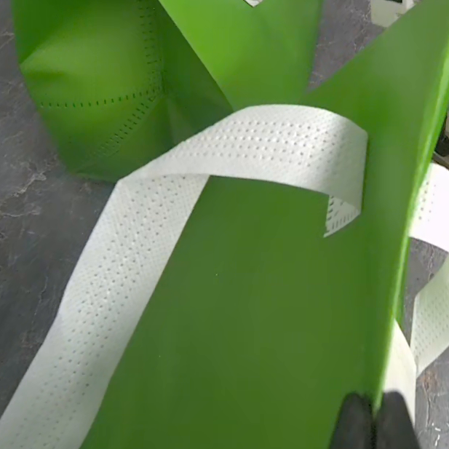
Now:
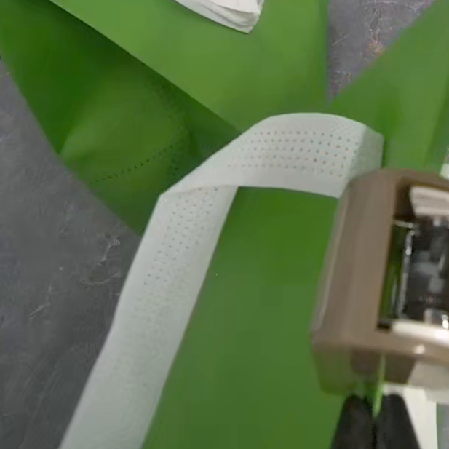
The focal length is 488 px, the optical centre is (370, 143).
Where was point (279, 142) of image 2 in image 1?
moved
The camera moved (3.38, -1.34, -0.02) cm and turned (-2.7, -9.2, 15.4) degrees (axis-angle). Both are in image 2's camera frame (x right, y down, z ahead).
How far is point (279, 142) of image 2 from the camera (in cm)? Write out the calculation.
In image 1: it moved, so can't triangulate
Depth by eye ~ 14.5 cm
